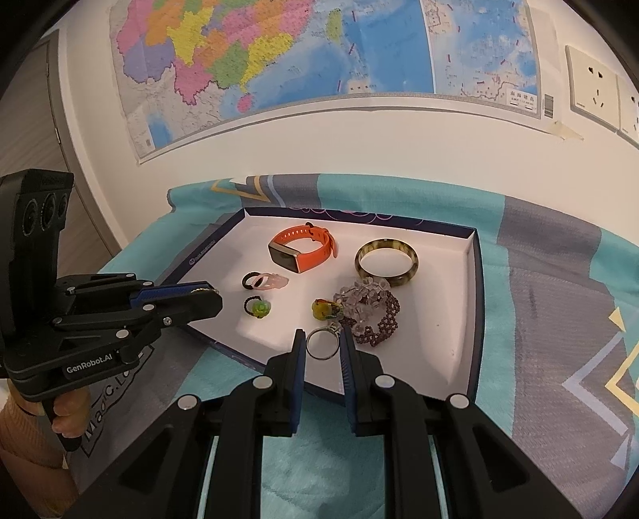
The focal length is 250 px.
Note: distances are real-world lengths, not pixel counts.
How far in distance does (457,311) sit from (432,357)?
0.05 metres

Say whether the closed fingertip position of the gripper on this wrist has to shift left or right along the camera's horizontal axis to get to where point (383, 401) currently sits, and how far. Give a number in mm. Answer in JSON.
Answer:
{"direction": "right", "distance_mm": 19}

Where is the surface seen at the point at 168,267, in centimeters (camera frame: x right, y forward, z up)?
(-22.4, 30.9, 1.2)

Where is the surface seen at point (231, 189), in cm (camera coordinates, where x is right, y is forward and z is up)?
(-16.6, 41.2, 16.0)

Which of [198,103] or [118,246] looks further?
[118,246]

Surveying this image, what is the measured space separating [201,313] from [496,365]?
8.30 inches

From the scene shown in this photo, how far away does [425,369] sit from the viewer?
15.2cm

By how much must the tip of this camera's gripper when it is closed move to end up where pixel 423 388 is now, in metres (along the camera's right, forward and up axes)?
(0.067, 0.013, -0.039)

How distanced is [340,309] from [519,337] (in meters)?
0.16

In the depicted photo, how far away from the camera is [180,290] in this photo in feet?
0.47

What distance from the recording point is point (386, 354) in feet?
0.55

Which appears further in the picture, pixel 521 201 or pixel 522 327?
pixel 521 201

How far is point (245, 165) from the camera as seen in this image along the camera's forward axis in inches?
15.31

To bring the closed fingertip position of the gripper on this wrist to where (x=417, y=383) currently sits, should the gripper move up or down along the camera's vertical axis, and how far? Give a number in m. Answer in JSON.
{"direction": "down", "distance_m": 0.037}

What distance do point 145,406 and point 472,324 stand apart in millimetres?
285

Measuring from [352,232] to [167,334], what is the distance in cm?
23.2

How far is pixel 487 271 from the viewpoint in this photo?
0.20 m

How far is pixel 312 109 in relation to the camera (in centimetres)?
27.6

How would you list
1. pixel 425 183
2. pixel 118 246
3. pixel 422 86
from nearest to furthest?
pixel 422 86
pixel 425 183
pixel 118 246

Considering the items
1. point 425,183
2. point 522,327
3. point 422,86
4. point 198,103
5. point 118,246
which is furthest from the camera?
point 118,246

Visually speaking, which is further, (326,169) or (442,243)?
(326,169)

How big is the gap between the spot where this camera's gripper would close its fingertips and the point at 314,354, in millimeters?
54

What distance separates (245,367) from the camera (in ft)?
0.59

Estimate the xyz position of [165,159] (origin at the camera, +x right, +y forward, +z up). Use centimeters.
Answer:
(-39.4, 47.4, 29.3)

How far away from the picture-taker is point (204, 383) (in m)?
0.17

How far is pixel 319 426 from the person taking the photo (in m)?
0.14
